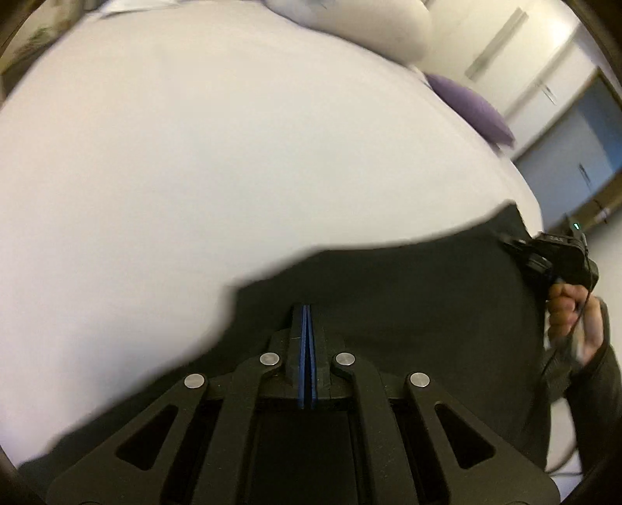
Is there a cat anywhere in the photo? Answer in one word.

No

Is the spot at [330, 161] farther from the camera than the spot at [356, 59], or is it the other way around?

The spot at [356, 59]

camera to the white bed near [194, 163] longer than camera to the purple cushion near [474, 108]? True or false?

False

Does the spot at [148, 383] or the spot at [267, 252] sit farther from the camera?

The spot at [267, 252]

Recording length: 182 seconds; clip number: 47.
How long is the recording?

The recording is 182 seconds long.

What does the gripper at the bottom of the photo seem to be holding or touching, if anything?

It seems to be touching a dark piece of cloth.

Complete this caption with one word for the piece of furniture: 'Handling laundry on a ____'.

Bed

